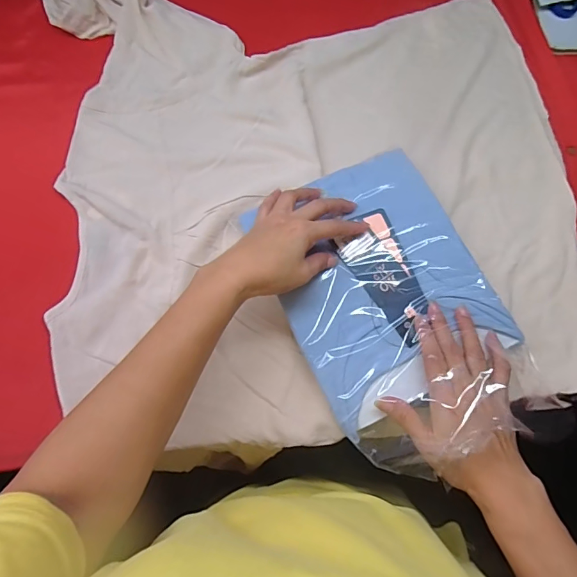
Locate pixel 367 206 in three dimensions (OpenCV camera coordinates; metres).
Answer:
(0.087, -0.090, 0.434)

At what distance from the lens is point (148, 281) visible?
45.5cm

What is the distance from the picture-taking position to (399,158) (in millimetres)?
455

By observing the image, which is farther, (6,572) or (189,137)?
(189,137)

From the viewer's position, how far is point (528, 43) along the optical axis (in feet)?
1.739

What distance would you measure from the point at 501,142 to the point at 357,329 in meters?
0.313

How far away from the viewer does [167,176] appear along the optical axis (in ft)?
1.589

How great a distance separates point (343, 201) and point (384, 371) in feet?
0.574

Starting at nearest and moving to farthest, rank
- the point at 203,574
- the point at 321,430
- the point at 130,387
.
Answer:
the point at 203,574 < the point at 130,387 < the point at 321,430

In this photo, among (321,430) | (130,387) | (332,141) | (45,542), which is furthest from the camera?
(332,141)

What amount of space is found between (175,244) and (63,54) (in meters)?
0.337

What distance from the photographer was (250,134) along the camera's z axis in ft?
1.638

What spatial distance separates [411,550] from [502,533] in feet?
0.366

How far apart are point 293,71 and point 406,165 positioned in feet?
0.658

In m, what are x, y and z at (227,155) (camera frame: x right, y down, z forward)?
(-0.075, -0.166, 0.495)

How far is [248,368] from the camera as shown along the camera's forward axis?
42.7 cm

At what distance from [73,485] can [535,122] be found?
2.000 feet

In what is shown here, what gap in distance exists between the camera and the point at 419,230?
42.6 centimetres

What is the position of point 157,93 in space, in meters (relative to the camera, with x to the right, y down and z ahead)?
(-0.172, -0.259, 0.525)

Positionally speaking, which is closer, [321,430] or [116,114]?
[321,430]

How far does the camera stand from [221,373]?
0.427 metres

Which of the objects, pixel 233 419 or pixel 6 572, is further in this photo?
pixel 233 419

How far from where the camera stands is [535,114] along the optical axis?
1.627ft
